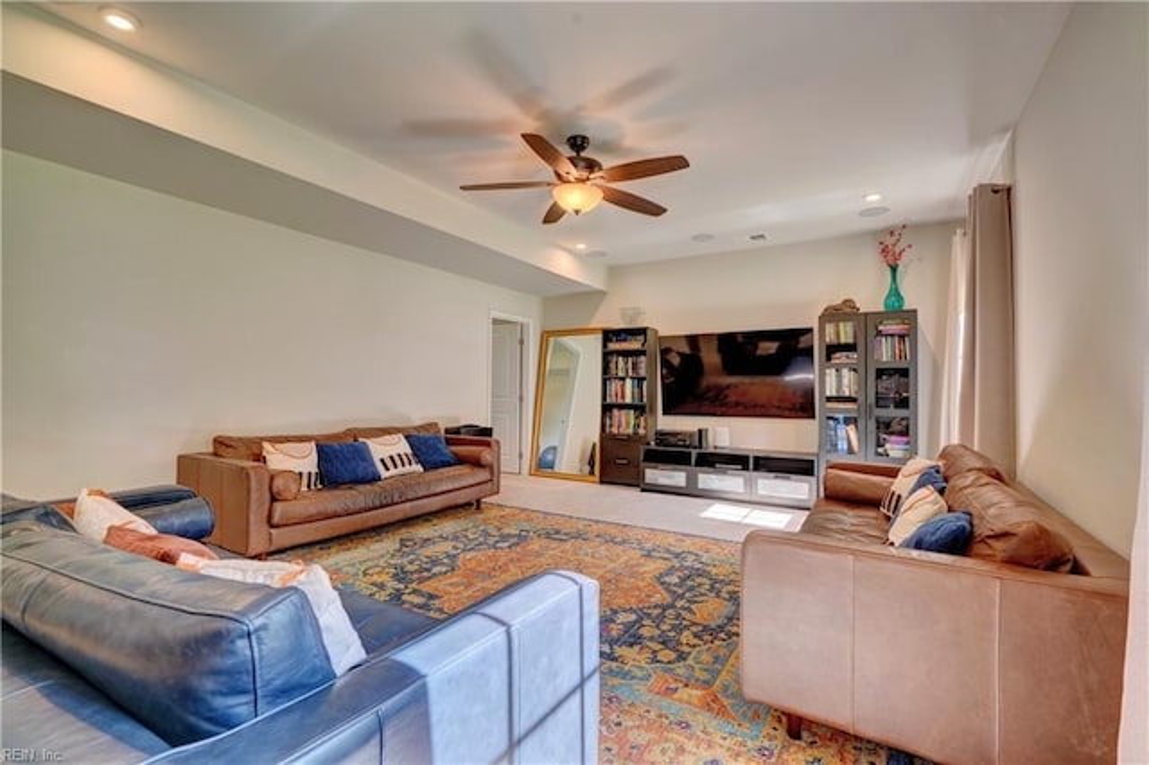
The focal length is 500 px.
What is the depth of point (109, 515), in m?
1.477
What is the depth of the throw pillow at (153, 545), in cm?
129.0
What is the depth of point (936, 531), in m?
1.563
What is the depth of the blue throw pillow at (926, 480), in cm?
245.5
